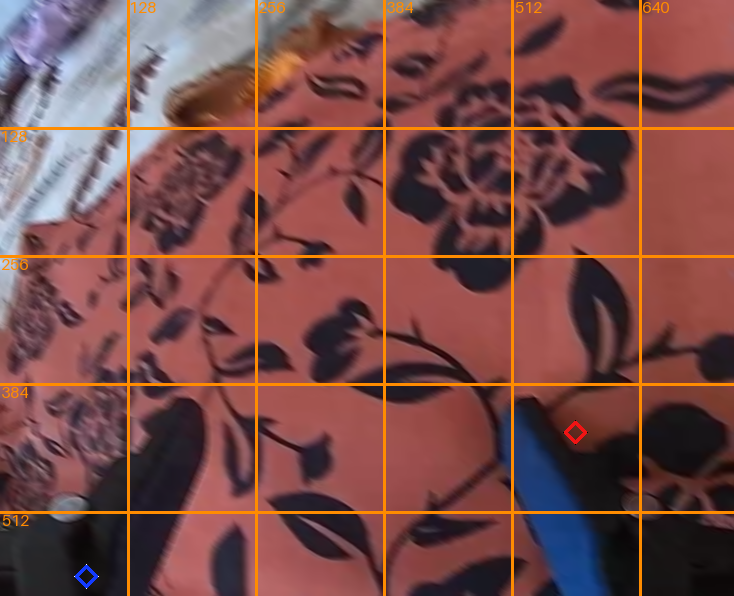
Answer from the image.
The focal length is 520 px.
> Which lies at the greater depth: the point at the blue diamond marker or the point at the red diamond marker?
The point at the red diamond marker, by depth.
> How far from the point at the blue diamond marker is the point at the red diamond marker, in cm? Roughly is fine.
Close to 10 cm.
